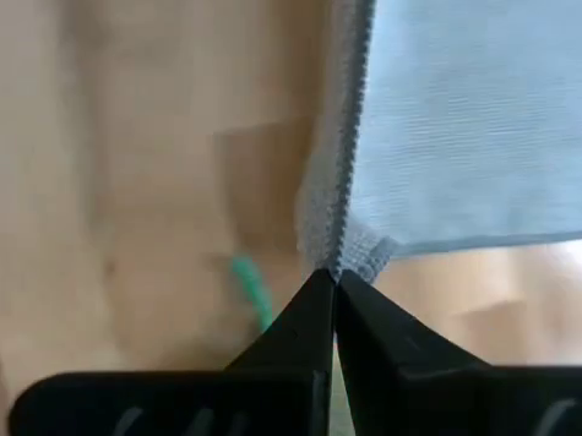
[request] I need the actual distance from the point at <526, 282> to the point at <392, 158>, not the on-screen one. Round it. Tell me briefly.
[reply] Best guess: 0.10 m.
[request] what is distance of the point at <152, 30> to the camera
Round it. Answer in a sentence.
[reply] The camera is 0.15 m from the point at <152, 30>.
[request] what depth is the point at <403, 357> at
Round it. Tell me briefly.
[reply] 0.06 m from the camera.
